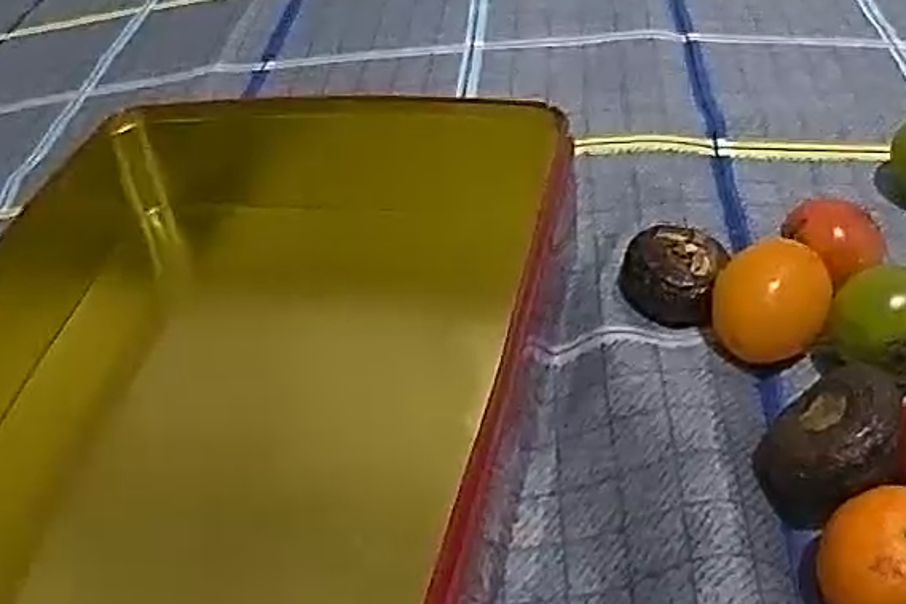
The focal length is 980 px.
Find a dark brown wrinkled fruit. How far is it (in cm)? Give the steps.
Position in the image: (670, 266)
Opposite edges: (655, 320), (686, 226)
Apparent span = √((686 − 655)² + (320 − 226)²) = 99 px
Real span ≈ 3.2 cm
Depth = focal length × real span ÷ apparent span = 980 × 3.2 ÷ 99 = 31.7 cm
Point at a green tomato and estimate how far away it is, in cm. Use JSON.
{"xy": [892, 316], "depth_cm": 26.4}
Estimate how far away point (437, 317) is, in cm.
31.4
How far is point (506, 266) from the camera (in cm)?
32.9
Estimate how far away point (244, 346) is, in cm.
31.1
